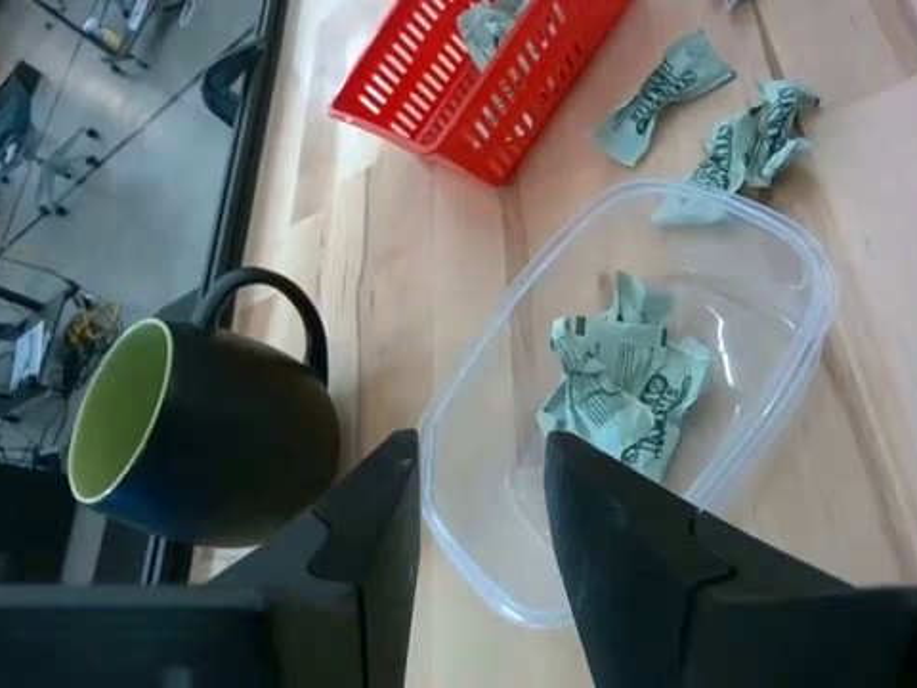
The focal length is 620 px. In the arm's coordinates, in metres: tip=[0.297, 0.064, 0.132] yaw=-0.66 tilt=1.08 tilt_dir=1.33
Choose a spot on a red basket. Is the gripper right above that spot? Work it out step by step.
Red basket: pixel (467, 117)
Where the gripper would land: (710, 590)
Gap right in the image ≈ -0.038 m
Gap up in the image ≈ 0.198 m
Image right, in the arm's axes = (cos(yaw), sin(yaw)) = (cos(-0.66), sin(-0.66)) = (0.790, -0.613)
Image up, in the arm's axes = (-sin(yaw), cos(yaw)) = (0.613, 0.790)
Move = gap right * image right + gap up * image up = -0.038 * (0.790, -0.613) + 0.198 * (0.613, 0.790) = (0.091, 0.180) m
New position = tip + move = (0.297, 0.064) + (0.091, 0.180) = (0.388, 0.244) m
Length of the move = sqrt(0.091^2 + 0.180^2) = 0.202 m
Lined up (within 0.02 m)? 0.202 >= 0.02, so no
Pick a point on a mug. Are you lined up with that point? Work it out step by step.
Mug: pixel (203, 440)
Where the gripper would land: (710, 590)
Gap right in the image ≈ -0.160 m
Gap up in the image ≈ 0.064 m
Image right, in the arm's axes = (cos(yaw), sin(yaw)) = (cos(-0.66), sin(-0.66)) = (0.790, -0.613)
Image up, in the arm's axes = (-sin(yaw), cos(yaw)) = (0.613, 0.790)
Move = gap right * image right + gap up * image up = -0.160 * (0.790, -0.613) + 0.064 * (0.613, 0.790) = (-0.087, 0.149) m
New position = tip + move = (0.297, 0.064) + (-0.087, 0.149) = (0.210, 0.213) m
Length of the move = sqrt((-0.087)^2 + 0.149^2) = 0.173 m
Lined up (within 0.02 m)? 0.173 >= 0.02, so no
